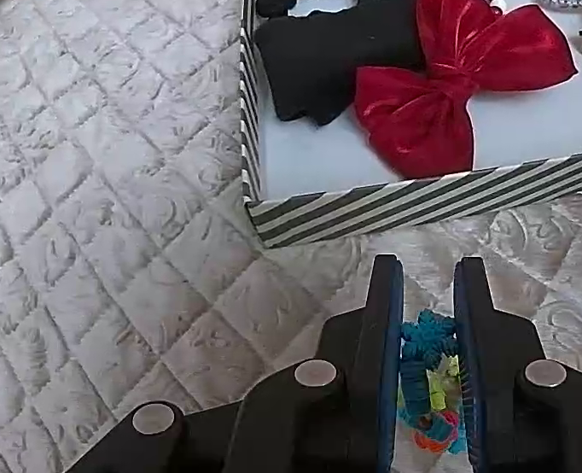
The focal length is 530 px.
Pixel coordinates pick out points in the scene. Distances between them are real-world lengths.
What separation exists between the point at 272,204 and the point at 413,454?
100 mm

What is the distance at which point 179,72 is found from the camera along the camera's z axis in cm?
28.4

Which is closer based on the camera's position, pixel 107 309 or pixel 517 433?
pixel 517 433

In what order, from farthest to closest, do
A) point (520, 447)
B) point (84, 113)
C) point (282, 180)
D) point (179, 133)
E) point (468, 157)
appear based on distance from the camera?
point (84, 113) > point (179, 133) > point (282, 180) > point (468, 157) > point (520, 447)

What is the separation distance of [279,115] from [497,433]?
0.617ft

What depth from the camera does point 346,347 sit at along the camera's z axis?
9.1cm

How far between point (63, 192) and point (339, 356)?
0.216 metres

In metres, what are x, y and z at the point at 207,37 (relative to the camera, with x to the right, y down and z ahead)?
(-0.053, -0.114, 0.293)

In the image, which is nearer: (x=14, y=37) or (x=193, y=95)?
(x=193, y=95)

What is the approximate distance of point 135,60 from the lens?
0.977 ft

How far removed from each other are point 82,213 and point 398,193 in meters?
0.157

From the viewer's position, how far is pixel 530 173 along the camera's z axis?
0.179m

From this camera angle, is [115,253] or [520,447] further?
[115,253]

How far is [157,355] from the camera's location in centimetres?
20.4

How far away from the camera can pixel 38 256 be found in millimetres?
241

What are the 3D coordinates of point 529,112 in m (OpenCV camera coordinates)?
(0.113, -0.058, 0.226)

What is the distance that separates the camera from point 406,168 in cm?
21.7

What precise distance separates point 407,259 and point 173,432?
148 mm

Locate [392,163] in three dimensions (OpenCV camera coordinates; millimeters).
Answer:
(43, -31, 220)

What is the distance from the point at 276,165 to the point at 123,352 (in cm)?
10.7

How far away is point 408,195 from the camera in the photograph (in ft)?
0.613

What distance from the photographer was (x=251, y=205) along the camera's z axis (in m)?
0.189

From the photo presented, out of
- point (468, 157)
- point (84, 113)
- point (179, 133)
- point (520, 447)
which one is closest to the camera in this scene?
point (520, 447)
